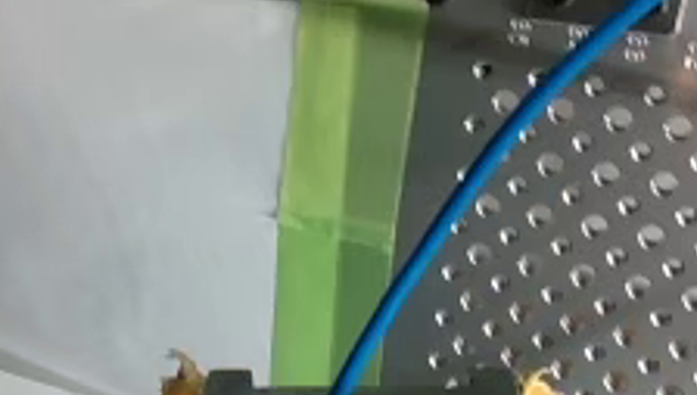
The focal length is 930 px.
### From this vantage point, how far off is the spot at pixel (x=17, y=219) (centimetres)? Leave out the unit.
44.2

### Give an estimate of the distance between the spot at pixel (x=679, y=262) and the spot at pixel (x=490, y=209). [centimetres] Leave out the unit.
7.1

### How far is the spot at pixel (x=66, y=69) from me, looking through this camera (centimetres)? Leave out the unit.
40.8

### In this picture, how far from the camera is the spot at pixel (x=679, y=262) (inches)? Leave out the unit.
13.4

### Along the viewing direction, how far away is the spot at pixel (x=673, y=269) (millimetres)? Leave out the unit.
342

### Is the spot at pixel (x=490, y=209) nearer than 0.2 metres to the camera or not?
no

